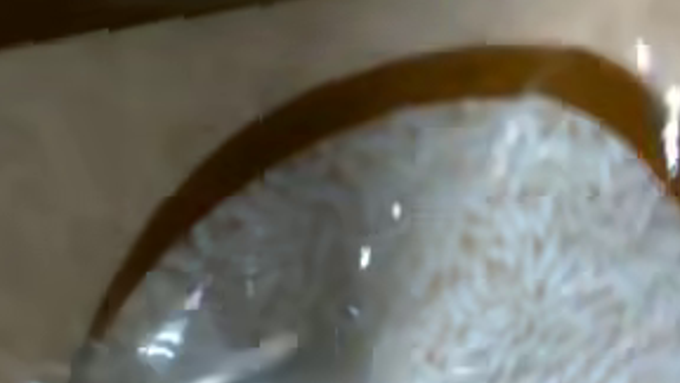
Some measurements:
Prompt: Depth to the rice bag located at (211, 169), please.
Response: 0.100 metres

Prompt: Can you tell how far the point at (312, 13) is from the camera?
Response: 0.097 metres

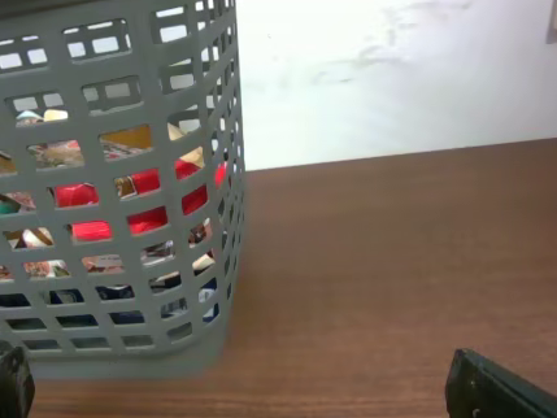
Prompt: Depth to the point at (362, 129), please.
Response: 0.608 metres

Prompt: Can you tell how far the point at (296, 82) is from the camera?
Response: 0.575 metres

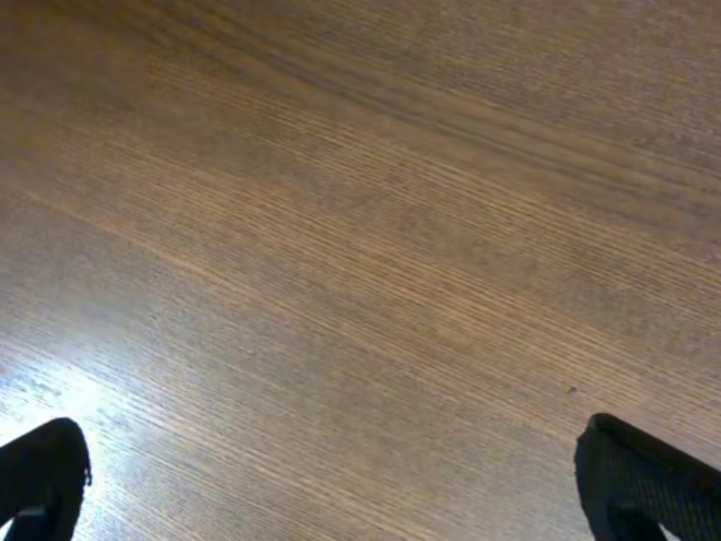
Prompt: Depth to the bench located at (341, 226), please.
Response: 0.236 metres

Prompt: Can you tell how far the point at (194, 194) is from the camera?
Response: 0.246 metres

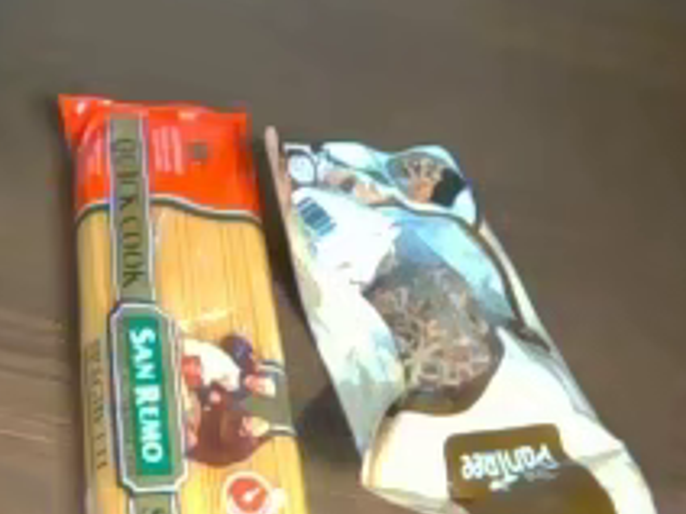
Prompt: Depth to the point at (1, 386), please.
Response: 0.415 metres

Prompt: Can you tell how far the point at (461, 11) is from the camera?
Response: 0.644 metres

